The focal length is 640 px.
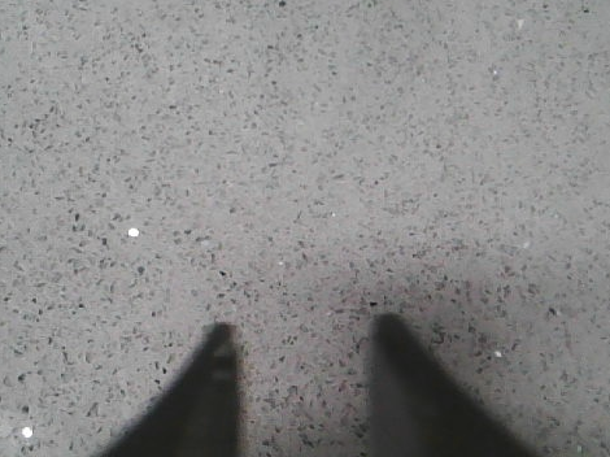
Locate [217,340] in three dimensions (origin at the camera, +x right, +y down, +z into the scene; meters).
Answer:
(-0.015, 0.019, 0.112)

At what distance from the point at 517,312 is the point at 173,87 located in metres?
0.171

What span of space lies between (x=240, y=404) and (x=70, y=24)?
231 mm

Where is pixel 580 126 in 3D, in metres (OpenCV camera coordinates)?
(0.125, -0.046, 0.290)

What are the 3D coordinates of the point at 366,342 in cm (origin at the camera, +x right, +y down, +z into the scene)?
(2.4, 4.4, 25.0)

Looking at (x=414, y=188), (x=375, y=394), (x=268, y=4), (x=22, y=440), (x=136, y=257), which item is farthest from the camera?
(x=268, y=4)

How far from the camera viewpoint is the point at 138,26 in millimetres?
282

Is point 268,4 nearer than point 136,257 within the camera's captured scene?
No

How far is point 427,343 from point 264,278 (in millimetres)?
69

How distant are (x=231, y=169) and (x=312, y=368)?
87 millimetres

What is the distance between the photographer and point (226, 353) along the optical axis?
0.334ft

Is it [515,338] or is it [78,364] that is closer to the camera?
[78,364]

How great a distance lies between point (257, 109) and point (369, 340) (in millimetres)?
108

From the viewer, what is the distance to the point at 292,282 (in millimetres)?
254

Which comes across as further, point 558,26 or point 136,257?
point 558,26

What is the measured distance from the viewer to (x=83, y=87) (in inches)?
10.62

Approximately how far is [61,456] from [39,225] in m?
0.085

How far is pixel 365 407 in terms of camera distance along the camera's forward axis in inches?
9.58

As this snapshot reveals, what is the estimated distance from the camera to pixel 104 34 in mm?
279

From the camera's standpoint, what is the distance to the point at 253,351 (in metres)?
0.244

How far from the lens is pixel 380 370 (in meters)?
0.100

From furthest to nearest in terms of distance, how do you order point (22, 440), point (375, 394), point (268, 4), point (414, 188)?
1. point (268, 4)
2. point (414, 188)
3. point (22, 440)
4. point (375, 394)

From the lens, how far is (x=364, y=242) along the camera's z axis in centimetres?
26.2
